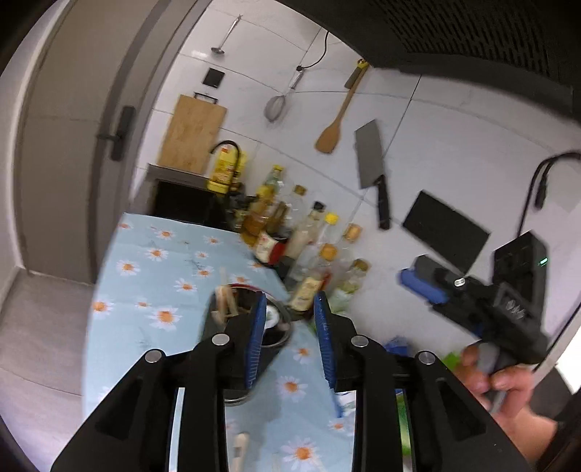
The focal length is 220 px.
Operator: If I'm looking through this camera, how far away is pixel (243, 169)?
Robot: About 1.106 meters.
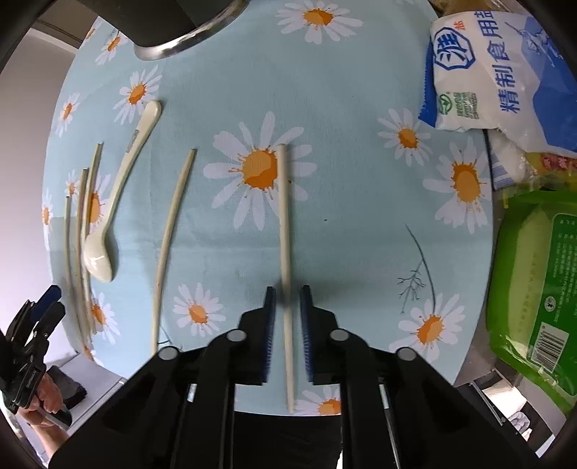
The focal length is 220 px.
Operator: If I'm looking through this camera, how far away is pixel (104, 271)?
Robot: About 0.135 meters.
